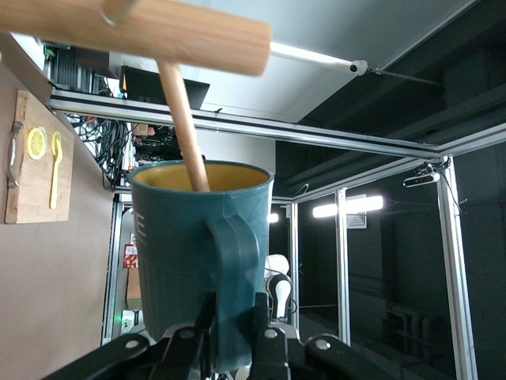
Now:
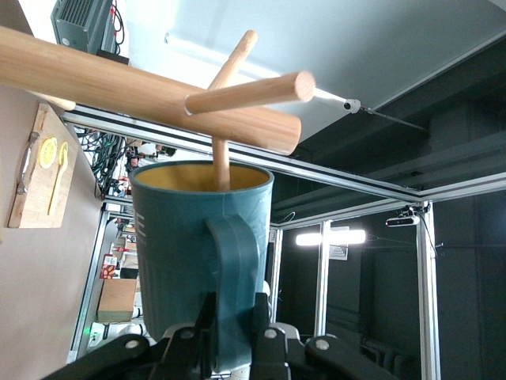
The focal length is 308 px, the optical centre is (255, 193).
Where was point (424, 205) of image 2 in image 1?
[444, 160]
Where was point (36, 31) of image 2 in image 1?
out of view
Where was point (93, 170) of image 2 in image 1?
[98, 161]
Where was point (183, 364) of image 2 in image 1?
on the gripper
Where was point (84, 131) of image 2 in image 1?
[79, 119]
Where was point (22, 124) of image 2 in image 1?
[2, 114]
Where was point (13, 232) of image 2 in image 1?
[12, 228]
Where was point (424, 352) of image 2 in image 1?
[454, 312]
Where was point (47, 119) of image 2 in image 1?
[29, 106]
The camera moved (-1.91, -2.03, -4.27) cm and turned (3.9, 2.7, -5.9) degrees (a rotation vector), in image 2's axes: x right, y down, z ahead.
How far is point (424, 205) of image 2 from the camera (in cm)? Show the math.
Match in image 1: (444, 160)
Lens distortion: small
Corrected for the turn = (444, 160) rotated by (-3.9, -2.7, 5.9) degrees = (425, 200)
Parallax in y = 200 - 205 = -5 px, too small to triangulate
Depth ≈ 106.2 cm
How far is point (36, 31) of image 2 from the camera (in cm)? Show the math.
Match in image 1: out of view, so can't triangulate
Depth ≈ 51.7 cm
